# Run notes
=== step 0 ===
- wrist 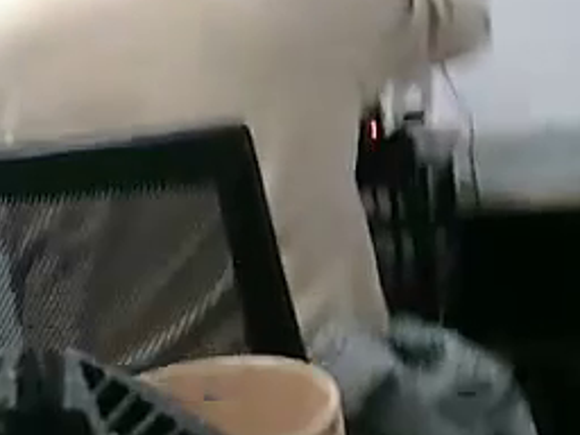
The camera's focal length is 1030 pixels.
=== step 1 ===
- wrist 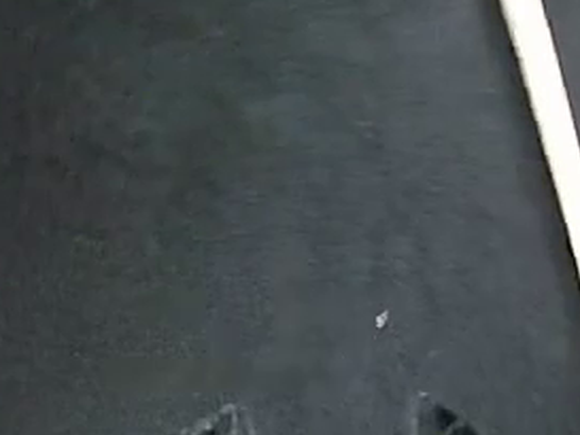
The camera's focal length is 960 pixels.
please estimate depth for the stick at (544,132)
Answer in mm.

About 180 millimetres

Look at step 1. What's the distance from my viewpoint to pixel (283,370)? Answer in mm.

About 172 millimetres

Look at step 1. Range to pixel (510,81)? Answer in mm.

About 179 millimetres

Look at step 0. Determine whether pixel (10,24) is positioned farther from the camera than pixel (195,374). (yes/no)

Yes

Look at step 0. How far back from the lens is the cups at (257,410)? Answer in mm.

About 294 millimetres

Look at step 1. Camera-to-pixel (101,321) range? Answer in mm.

About 163 millimetres

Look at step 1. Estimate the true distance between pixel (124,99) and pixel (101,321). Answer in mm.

About 37 millimetres

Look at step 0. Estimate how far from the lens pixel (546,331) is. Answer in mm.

About 1445 millimetres

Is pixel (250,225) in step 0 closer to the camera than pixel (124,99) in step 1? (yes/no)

No

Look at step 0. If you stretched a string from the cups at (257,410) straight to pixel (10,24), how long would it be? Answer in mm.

About 641 millimetres

